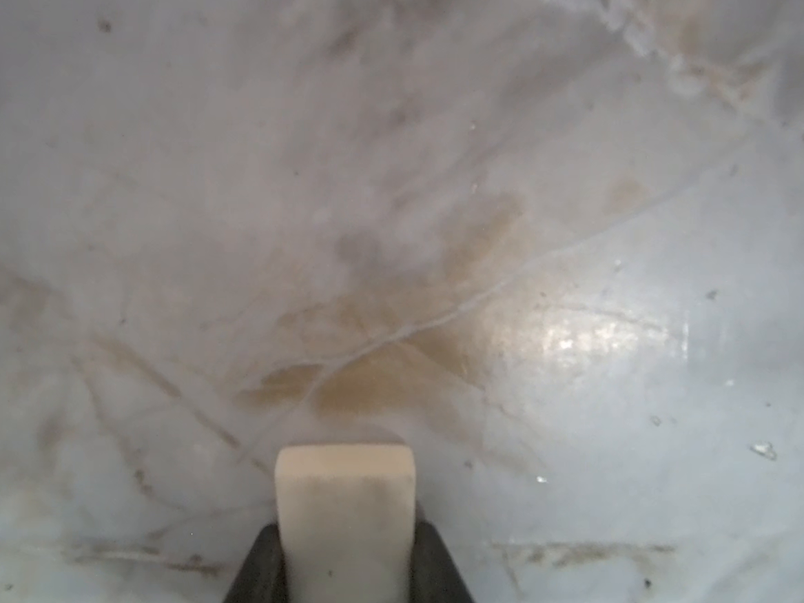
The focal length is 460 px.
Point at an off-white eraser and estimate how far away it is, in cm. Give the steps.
Location: (342, 485)
Edge pixels: (285, 560), (409, 560)
Size in the image = 409 - 285 = 124 px
Physical size ~ 2.2 cm
Distance from the camera = focal length * physical size / size in the image = 460 * 2.2 / 124 = 8.2 cm
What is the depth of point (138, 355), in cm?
8.0
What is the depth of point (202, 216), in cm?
7.4
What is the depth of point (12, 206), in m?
0.07
